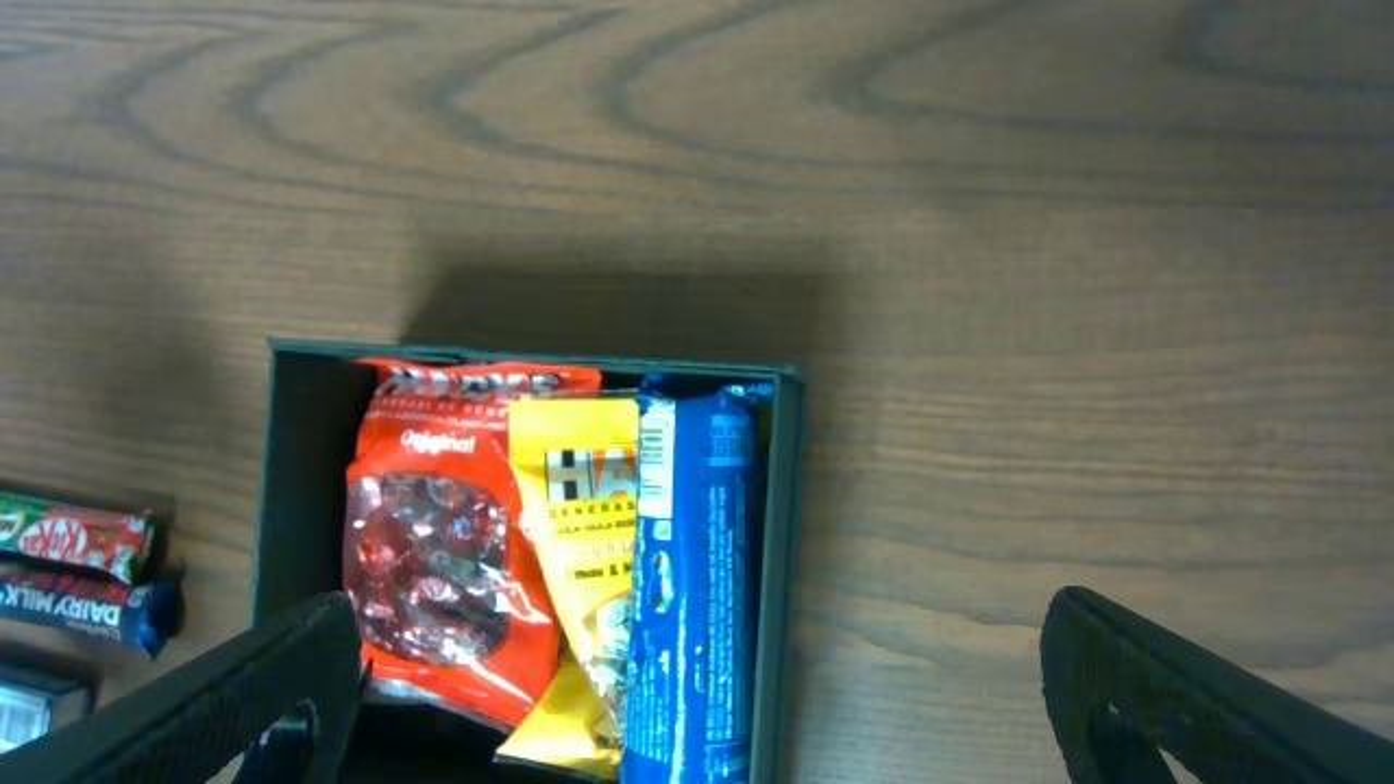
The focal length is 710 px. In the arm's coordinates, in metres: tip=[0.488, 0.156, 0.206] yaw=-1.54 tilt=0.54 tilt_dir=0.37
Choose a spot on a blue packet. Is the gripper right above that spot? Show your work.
Blue packet: pixel (700, 456)
Spot straight below the gripper: (779, 528)
Gap right in the picture ~ -0.026 m
Gap up in the picture ~ 0.024 m
Picture right, in the arm's axes = (cos(yaw), sin(yaw)) = (cos(-1.54), sin(-1.54)) = (0.031, -1.000)
Picture up, in the arm's axes = (-sin(yaw), cos(yaw)) = (1.000, 0.031)
Move = gap right * picture right + gap up * picture up = -0.026 * (0.031, -1.000) + 0.024 * (1.000, 0.031) = (0.023, 0.027) m
New position = tip + move = (0.488, 0.156) + (0.023, 0.027) = (0.511, 0.183) m
Distance to move = sqrt(0.023**2 + 0.027**2) = 0.035 m
Lined up (within 0.02 m)? 0.035 >= 0.02, so no
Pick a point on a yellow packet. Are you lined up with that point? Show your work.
Yellow packet: pixel (573, 436)
Spot straight below the gripper: (779, 528)
Gap right in the picture ~ -0.081 m
Gap up in the picture ~ 0.031 m
Picture right, in the arm's axes = (cos(yaw), sin(yaw)) = (cos(-1.54), sin(-1.54)) = (0.031, -1.000)
Picture up, in the arm's axes = (-sin(yaw), cos(yaw)) = (1.000, 0.031)
Move = gap right * picture right + gap up * picture up = -0.081 * (0.031, -1.000) + 0.031 * (1.000, 0.031) = (0.028, 0.082) m
New position = tip + move = (0.488, 0.156) + (0.028, 0.082) = (0.516, 0.238) m
Distance to move = sqrt(0.028**2 + 0.082**2) = 0.087 m
Lined up (within 0.02 m)? 0.087 >= 0.02, so no
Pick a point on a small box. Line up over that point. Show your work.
Small box: pixel (419, 743)
Spot straight below the gripper: (779, 528)
Gap right in the picture ~ -0.163 m
Gap up in the picture ~ -0.106 m
Picture right, in the arm's axes = (cos(yaw), sin(yaw)) = (cos(-1.54), sin(-1.54)) = (0.031, -1.000)
Picture up, in the arm's axes = (-sin(yaw), cos(yaw)) = (1.000, 0.031)
Move = gap right * picture right + gap up * picture up = -0.163 * (0.031, -1.000) + (-0.106) * (1.000, 0.031) = (-0.111, 0.160) m
New position = tip + move = (0.488, 0.156) + (-0.111, 0.160) = (0.377, 0.316) m
Distance to move = sqrt((-0.111)**2 + 0.160**2) = 0.195 m
Lined up before moving (within 0.02 m)? 0.195 >= 0.02, so no
